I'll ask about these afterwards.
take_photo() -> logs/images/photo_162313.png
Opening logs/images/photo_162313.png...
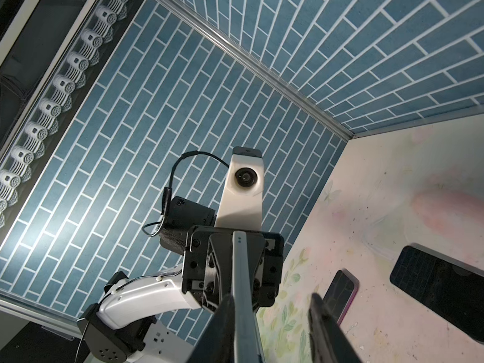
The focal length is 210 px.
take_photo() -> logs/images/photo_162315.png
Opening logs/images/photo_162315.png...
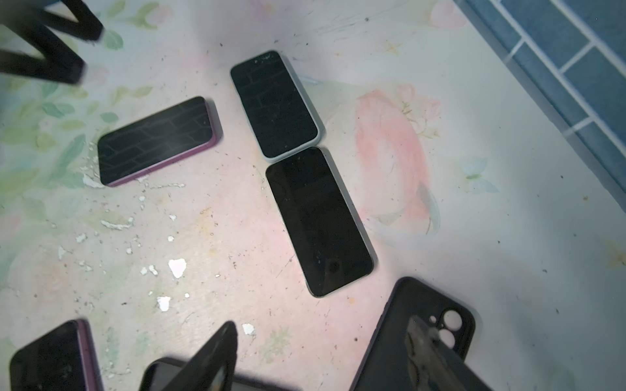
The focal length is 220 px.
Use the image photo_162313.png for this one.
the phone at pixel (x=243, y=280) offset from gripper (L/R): Left 1.3 centimeters.
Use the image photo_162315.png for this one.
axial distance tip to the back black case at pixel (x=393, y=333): 7.3 centimeters.
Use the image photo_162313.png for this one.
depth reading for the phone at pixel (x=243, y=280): 11.9 centimeters.
